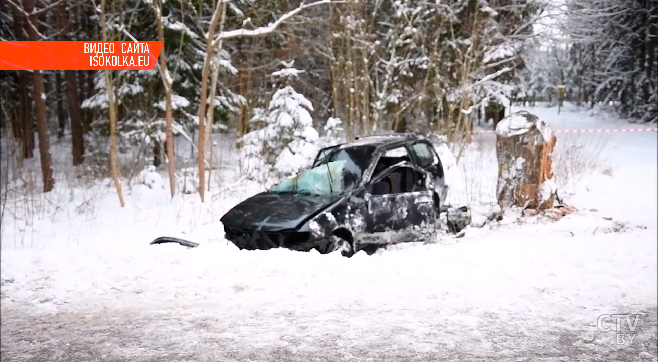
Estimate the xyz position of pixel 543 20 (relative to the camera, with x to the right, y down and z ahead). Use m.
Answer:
(2.95, -2.22, 7.12)

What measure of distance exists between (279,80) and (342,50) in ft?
3.26

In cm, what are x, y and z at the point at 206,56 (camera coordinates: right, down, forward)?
(-149, -151, 630)

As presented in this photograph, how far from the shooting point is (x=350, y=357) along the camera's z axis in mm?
2996

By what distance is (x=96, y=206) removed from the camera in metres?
5.96

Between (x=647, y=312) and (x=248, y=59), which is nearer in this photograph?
(x=647, y=312)

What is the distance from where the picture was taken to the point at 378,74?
7.73 metres

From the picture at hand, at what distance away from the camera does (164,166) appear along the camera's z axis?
6594 mm

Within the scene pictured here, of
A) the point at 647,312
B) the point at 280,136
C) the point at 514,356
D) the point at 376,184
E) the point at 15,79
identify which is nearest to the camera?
the point at 514,356

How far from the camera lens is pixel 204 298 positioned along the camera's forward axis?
12.8 ft

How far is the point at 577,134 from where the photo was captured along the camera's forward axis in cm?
710

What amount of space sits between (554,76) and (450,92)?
6.83ft

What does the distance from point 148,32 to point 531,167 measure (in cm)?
514

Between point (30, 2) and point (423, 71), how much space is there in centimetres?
570

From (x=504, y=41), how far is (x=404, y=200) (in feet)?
12.0

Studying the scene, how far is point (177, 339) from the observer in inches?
128

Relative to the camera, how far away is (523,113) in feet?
23.5

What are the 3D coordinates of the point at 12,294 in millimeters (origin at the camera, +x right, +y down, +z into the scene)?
(-2439, 876, 3988)

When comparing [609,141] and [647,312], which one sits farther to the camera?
[609,141]

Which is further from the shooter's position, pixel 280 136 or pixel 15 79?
pixel 15 79

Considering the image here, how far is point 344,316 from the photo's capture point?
356 cm

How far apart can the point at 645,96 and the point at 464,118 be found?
2.53 meters

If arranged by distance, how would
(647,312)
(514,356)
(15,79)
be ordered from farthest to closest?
(15,79)
(647,312)
(514,356)
